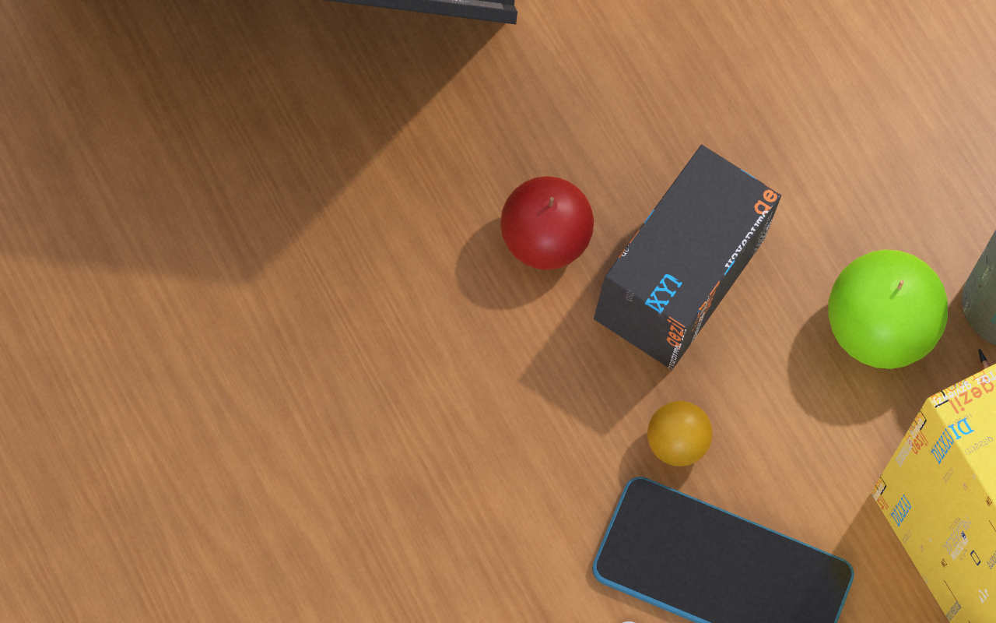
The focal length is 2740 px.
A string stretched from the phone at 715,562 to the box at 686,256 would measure 0.20 m.
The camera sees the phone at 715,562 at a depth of 1.78 m.
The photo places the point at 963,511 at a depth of 1.68 m.
